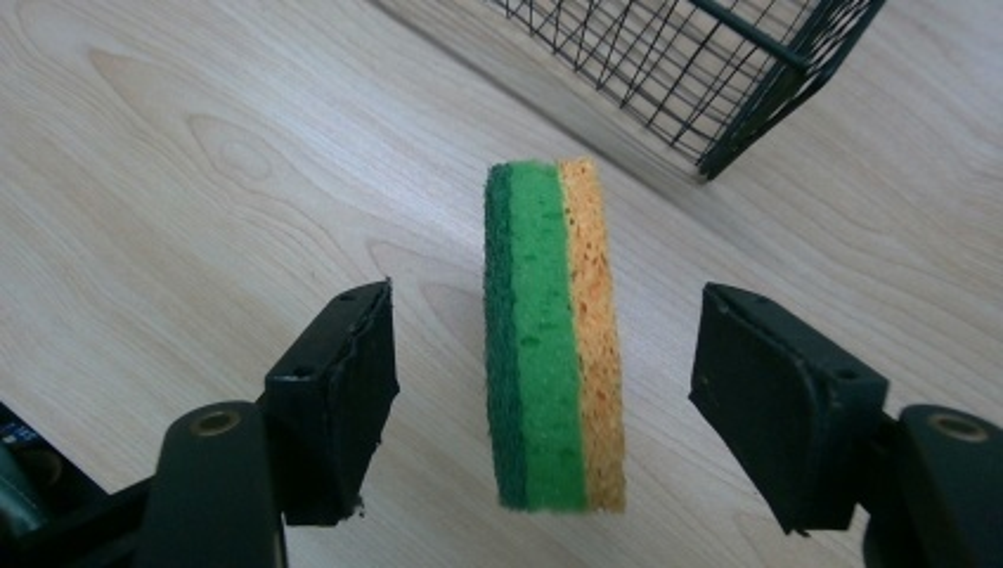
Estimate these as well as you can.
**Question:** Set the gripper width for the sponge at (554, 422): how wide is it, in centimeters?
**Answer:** 2.7 cm

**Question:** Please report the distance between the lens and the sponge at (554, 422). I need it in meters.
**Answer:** 0.105 m

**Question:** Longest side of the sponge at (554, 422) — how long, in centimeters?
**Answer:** 7.8 cm

